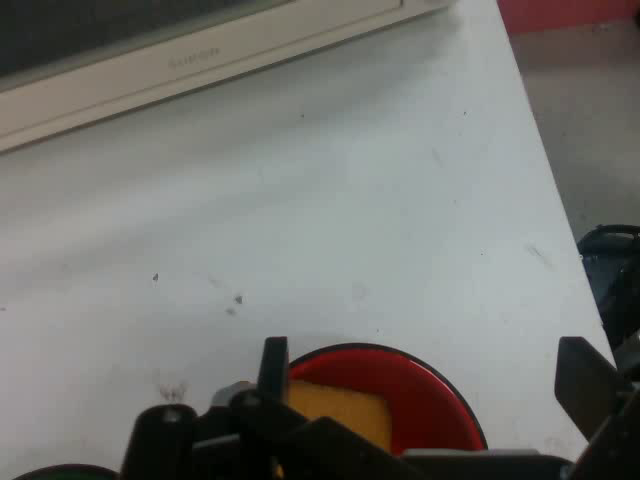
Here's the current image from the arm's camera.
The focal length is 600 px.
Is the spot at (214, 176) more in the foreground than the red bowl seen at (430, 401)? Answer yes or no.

no

